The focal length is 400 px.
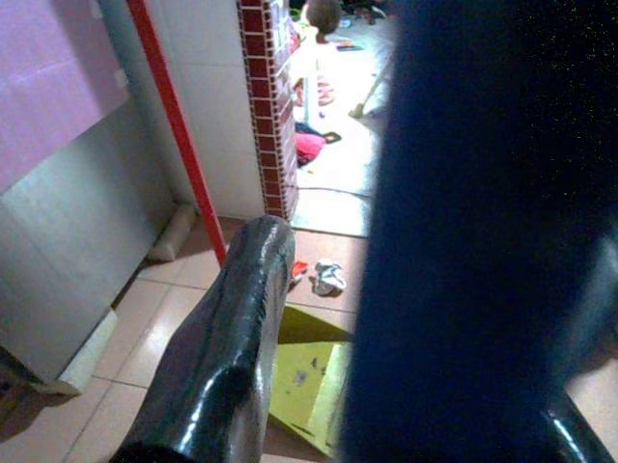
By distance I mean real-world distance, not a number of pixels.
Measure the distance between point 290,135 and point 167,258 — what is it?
0.52 m

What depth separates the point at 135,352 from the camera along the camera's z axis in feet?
3.16

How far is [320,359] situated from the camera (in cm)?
91.4

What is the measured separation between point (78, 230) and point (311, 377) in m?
0.60

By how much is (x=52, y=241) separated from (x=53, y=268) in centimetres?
5.7

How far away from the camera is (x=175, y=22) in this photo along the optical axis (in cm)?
92.3

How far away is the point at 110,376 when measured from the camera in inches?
36.36

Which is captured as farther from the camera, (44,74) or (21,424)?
(21,424)

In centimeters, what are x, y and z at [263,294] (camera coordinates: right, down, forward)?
(-0.9, 1.2, 7.1)

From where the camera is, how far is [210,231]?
647mm

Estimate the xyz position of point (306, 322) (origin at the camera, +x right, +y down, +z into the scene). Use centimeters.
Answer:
(-1.3, 21.9, 93.1)

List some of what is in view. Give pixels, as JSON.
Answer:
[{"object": "blue handle", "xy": [464, 241]}]

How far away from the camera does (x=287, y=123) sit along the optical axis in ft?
3.67

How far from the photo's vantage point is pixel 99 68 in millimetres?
838

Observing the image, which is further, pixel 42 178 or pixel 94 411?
pixel 94 411

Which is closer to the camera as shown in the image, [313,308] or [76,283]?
[76,283]

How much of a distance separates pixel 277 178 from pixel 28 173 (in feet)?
2.00

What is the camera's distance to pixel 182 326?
0.221 feet
